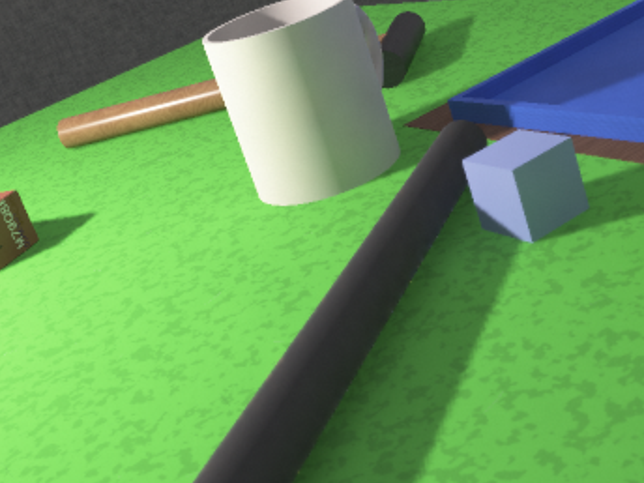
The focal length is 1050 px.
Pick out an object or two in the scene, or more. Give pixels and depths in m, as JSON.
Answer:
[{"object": "mug", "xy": [306, 96], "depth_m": 0.535}, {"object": "cube", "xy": [526, 184], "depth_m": 0.423}]

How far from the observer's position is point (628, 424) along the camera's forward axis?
30.5cm

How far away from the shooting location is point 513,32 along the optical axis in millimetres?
744

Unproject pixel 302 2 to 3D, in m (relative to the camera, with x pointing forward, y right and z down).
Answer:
(0.594, -0.011, -0.136)

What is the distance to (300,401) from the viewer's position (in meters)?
0.33

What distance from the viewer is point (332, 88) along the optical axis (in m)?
0.54

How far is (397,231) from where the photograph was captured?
0.42 meters

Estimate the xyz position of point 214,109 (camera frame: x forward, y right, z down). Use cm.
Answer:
(80.0, -8.2, -10.1)

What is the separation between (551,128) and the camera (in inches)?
21.10

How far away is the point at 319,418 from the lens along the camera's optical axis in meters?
0.34

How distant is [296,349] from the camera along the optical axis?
1.169 feet
